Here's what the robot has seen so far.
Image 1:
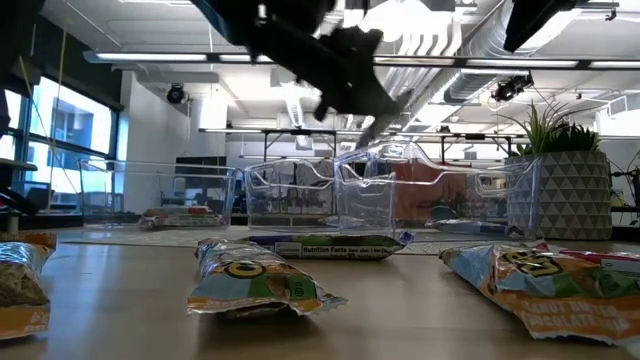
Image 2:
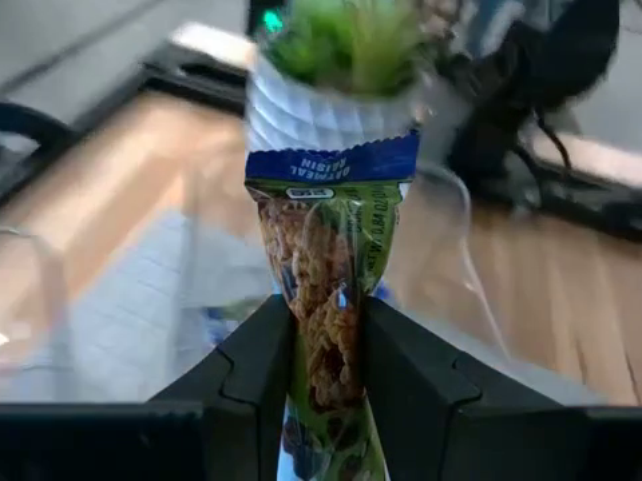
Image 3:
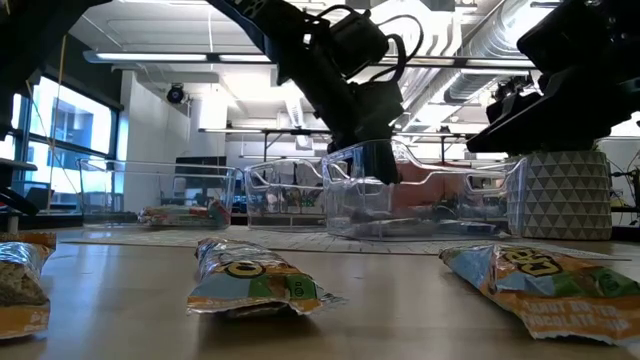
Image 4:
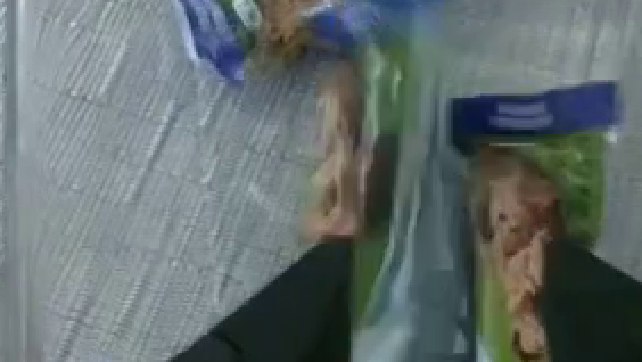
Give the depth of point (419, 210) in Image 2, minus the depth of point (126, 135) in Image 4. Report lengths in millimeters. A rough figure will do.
225 mm.
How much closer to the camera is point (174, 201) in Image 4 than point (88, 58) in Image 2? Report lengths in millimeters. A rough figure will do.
2031 mm.
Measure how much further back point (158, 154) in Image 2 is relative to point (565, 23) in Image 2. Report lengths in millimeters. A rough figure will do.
71 mm.
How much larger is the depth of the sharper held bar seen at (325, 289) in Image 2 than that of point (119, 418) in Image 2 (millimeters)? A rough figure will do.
60 mm.
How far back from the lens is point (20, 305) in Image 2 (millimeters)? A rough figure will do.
281 mm.
